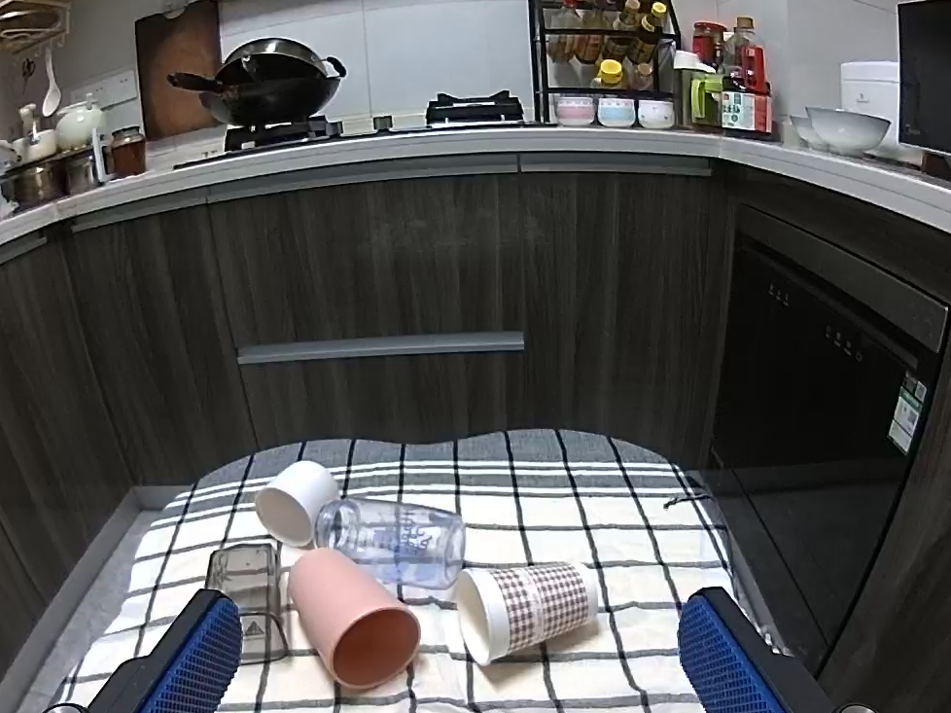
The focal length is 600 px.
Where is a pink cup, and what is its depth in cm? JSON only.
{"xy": [339, 616], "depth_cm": 39.9}
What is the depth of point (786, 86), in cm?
93.2
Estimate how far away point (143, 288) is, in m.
1.122
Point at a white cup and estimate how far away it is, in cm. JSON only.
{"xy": [511, 607], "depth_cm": 41.0}
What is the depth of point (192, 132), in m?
1.453
